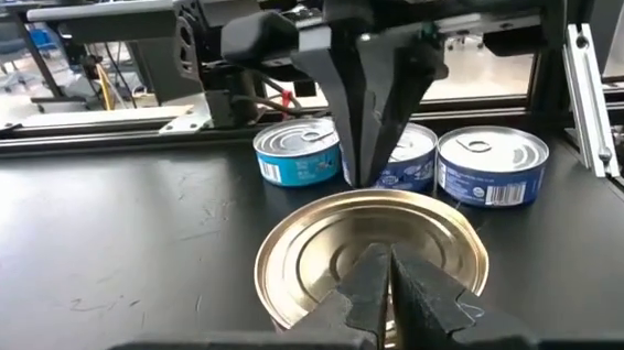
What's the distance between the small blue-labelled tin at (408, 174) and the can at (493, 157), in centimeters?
About 6.6 centimeters, straight-line.
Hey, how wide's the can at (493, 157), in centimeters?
Close to 7.7 centimeters.
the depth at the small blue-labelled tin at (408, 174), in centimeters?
I'd estimate 29.0 centimeters.
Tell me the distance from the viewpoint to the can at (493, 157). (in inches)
Around 10.9 inches.
